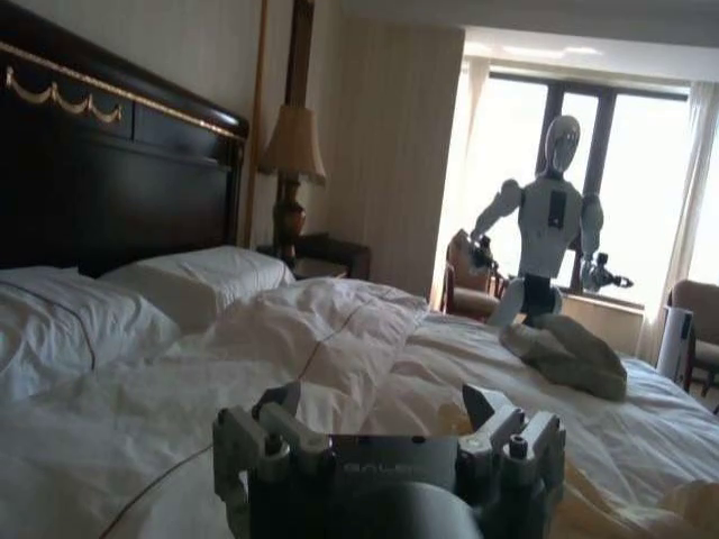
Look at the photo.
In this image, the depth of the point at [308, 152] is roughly 2.22 m.
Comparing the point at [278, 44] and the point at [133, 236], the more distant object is the point at [278, 44].
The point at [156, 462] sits 0.49 m from the camera.
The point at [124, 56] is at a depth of 1.31 m.
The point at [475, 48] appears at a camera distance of 3.88 m.
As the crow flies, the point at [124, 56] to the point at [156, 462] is 1.27 m.
